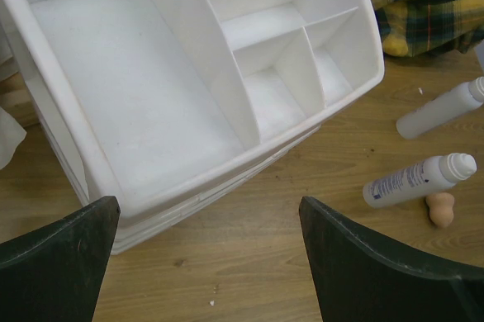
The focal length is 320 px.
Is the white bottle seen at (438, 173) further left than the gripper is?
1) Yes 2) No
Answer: 2
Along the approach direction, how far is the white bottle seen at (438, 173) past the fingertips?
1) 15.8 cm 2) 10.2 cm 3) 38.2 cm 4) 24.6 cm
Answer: 1
